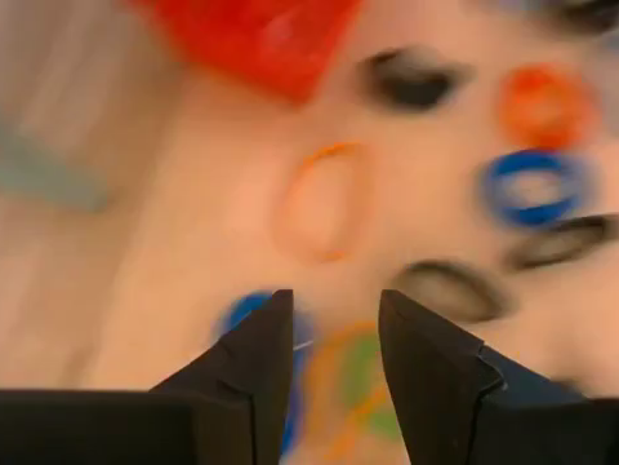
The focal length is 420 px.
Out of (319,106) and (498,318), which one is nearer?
(498,318)

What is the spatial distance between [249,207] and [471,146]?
0.446ft

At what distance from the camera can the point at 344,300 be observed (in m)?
0.23

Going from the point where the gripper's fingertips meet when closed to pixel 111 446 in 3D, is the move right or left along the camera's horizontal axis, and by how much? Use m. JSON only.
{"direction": "left", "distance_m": 0.024}

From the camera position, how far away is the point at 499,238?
9.33 inches

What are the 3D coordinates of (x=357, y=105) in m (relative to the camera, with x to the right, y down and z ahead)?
(0.029, -0.078, 0.257)

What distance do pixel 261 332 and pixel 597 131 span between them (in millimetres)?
263

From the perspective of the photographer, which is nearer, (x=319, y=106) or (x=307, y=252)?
(x=307, y=252)

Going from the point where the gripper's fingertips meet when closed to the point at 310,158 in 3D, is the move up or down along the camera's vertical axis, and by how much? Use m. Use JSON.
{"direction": "up", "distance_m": 0.064}

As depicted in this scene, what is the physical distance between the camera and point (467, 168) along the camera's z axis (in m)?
0.25

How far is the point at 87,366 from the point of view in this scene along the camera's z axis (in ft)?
0.72

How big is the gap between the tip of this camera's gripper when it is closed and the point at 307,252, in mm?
126

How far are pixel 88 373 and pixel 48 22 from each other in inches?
9.10

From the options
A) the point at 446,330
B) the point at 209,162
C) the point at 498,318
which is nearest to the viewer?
the point at 446,330

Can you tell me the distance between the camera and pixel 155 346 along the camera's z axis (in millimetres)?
222

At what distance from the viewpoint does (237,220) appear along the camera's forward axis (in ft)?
0.79

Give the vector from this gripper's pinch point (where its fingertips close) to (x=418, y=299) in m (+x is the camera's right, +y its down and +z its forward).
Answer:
(0.052, 0.016, 0.119)

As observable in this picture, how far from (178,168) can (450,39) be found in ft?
0.62

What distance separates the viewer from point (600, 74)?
26.2cm

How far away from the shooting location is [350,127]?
0.832 ft

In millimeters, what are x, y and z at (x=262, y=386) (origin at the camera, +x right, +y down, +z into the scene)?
(-7, 23, 62)

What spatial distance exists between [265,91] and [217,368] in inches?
8.74

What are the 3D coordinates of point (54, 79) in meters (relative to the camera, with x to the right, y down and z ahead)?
(-0.165, -0.099, 0.263)

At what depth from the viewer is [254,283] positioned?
0.23m

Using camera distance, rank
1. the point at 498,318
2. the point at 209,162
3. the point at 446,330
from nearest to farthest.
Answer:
the point at 446,330, the point at 498,318, the point at 209,162

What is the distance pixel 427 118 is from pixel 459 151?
0.03 meters
